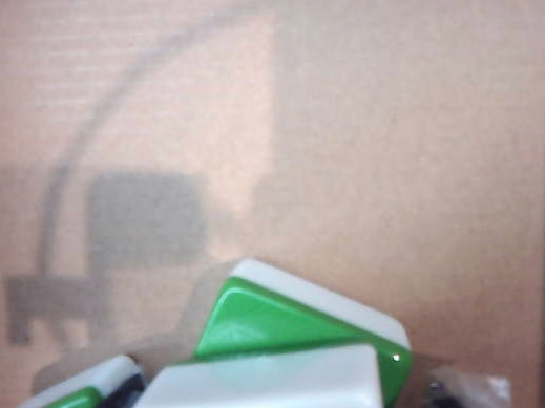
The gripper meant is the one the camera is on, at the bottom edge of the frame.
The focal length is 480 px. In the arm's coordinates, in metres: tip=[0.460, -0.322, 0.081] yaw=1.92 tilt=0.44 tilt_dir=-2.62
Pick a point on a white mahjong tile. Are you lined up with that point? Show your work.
White mahjong tile: at (259, 403)
Spot straight below the gripper: (282, 394)
Gap right in the image ≈ -0.001 m
Gap up in the image ≈ 0.006 m
Image right, in the arm's axes = (cos(yaw), sin(yaw)) = (cos(1.92), sin(1.92)) = (-0.342, 0.940)
Image up, in the arm's axes = (-sin(yaw), cos(yaw)) = (-0.940, -0.342)
Move = gap right × image right + gap up × image up = -0.001 × (-0.342, 0.940) + 0.006 × (-0.940, -0.342) = (-0.005, -0.003) m
New position = tip + move = (0.460, -0.322) + (-0.005, -0.003) = (0.455, -0.325) m
Length of the move = √((-0.005)² + (-0.003)²) = 0.006 m
Lined up (within 0.02 m)? 0.006 < 0.02, so yes
